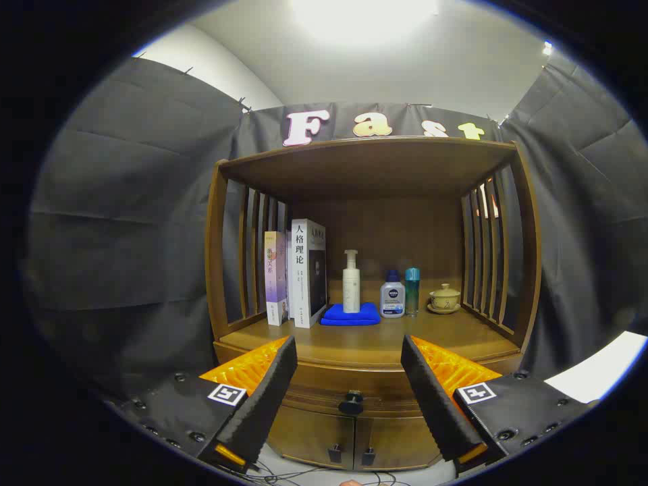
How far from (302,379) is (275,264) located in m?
0.27

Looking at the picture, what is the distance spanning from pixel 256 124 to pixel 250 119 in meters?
0.09

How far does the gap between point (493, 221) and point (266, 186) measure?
52.3 cm

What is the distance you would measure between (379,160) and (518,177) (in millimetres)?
254

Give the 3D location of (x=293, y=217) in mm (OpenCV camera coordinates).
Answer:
(-97, -95, 700)

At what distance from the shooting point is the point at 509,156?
0.25 meters

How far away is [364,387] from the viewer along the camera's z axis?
262 mm

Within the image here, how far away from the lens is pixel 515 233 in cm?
88.4

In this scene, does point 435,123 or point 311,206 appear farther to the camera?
point 435,123

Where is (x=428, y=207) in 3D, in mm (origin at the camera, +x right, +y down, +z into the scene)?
(302, -122, 585)

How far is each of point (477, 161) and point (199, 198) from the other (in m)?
1.07

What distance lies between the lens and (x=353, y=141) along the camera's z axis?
31.4cm

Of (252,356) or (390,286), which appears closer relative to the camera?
(252,356)

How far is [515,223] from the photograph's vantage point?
0.89 meters

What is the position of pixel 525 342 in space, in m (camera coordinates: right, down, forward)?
(0.300, 0.174, 0.193)

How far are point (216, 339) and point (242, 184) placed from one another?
0.38 metres

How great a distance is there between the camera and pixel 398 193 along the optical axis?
22.29 inches

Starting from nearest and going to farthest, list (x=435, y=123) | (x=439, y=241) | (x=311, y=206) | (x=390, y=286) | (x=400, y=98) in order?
(x=390, y=286) → (x=439, y=241) → (x=311, y=206) → (x=435, y=123) → (x=400, y=98)

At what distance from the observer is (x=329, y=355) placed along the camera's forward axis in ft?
1.03

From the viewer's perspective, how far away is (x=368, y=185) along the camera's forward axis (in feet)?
1.69

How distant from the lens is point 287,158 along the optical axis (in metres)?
0.37

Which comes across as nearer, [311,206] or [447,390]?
[447,390]

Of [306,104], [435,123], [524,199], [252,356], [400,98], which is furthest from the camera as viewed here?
[400,98]
